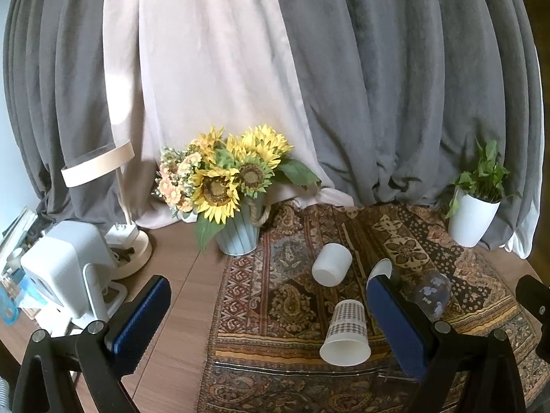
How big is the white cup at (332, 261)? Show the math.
Physical size ≈ 8.5 cm
Endpoints: (321, 284), (342, 245)
Apparent size = √((342 - 321)² + (284 - 245)²) = 44 px
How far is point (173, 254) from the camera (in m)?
0.559
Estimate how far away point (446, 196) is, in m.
0.566
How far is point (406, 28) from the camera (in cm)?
36.3
